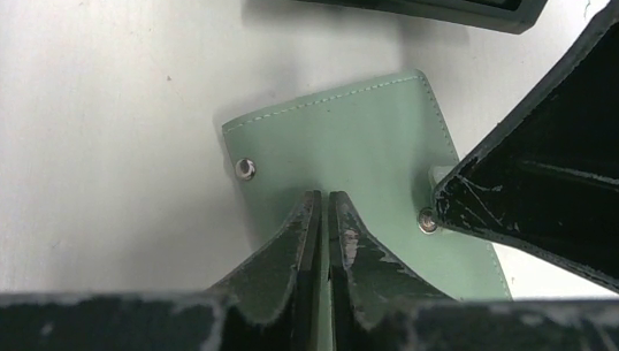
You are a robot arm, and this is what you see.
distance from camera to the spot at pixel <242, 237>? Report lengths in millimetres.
Estimated at 156 millimetres.
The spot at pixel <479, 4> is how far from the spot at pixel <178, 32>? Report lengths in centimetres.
I'd say 10.8 centimetres.
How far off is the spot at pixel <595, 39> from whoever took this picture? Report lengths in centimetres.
Roughly 9.5 centimetres from the viewpoint.
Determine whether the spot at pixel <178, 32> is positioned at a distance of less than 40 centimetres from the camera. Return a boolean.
True
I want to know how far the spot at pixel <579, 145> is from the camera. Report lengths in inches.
About 4.3 inches from the camera.
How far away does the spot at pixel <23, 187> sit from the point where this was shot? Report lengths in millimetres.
The depth is 133 millimetres.
